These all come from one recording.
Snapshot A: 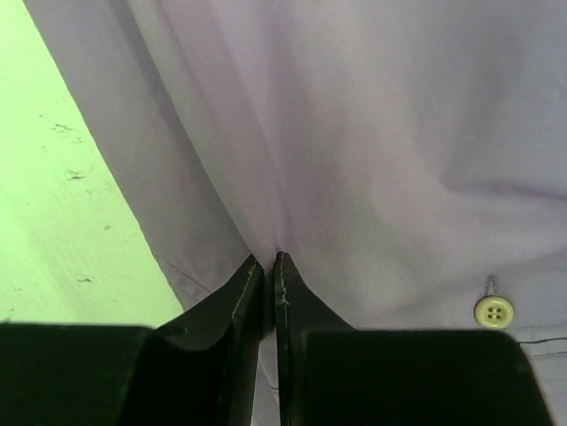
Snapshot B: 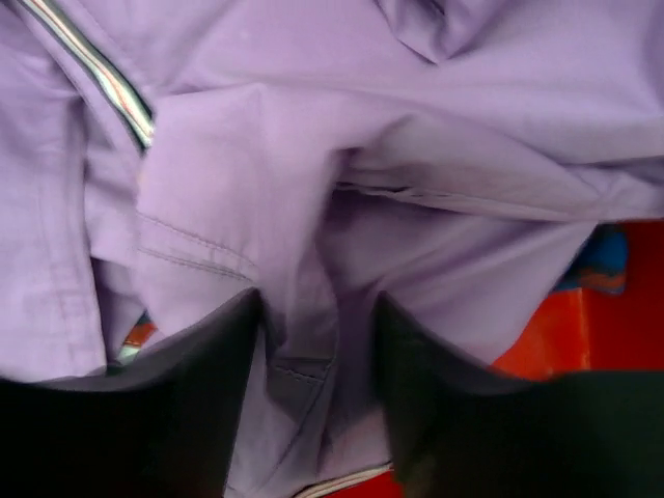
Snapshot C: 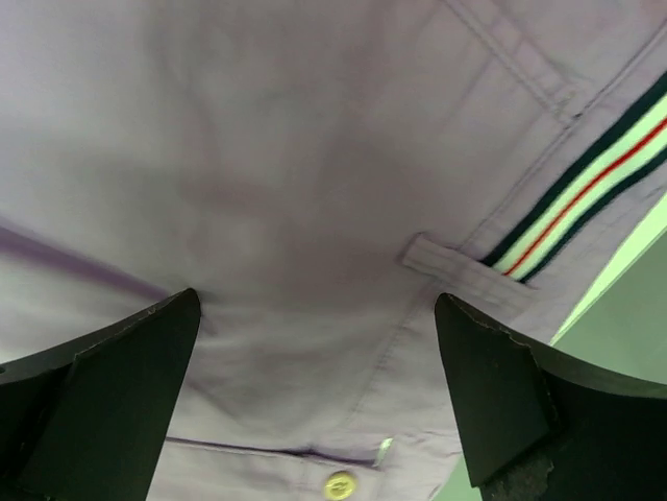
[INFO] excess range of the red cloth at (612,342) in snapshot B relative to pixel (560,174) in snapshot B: 0.074 metres.
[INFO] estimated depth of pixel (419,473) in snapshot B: 0.077 metres.
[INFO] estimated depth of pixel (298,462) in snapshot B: 0.140 metres.
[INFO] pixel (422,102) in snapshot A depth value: 0.145 metres.
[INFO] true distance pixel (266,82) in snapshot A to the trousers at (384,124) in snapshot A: 0.049 metres.
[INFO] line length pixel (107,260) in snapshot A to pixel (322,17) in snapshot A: 0.142 metres.
